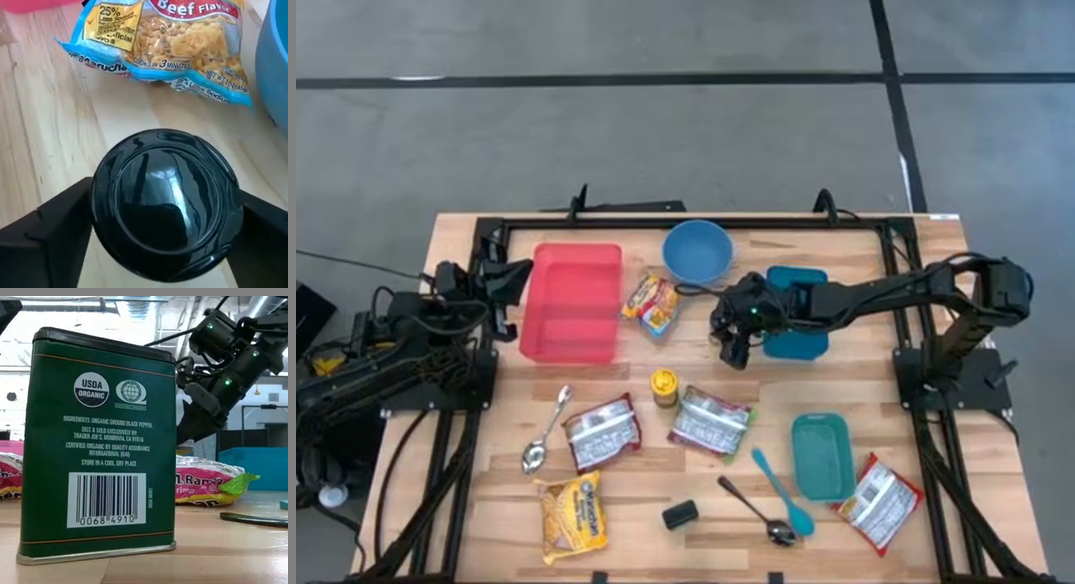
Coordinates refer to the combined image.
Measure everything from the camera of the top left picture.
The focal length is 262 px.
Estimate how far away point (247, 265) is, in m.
0.077
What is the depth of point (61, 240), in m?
0.067
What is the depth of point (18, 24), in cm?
23.9
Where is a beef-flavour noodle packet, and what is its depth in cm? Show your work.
Location: (156, 36)
Opposite edges: (68, 52), (240, 52)
Size in pixels = 240 - 68 = 172 px
Real size ≈ 11.5 cm
Distance from the camera = focal length · real size / size in pixels = 262 · 11.5 / 172 = 17.5 cm
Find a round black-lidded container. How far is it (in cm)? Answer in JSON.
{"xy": [165, 204], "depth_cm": 7.5}
